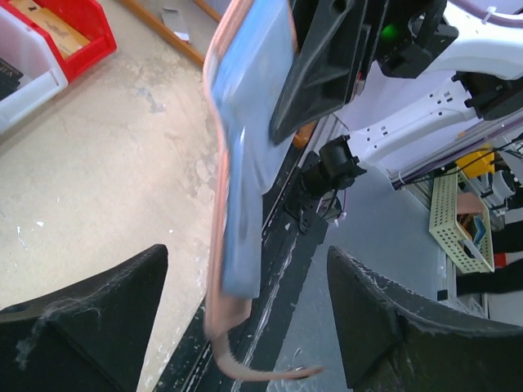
nearest to cam (the surface at (416, 189)|the surface at (15, 187)) = The surface at (15, 187).
the surface at (95, 192)/the surface at (117, 117) farther from lens = The surface at (117, 117).
the holder @ (245, 164) depth value = 12 cm.
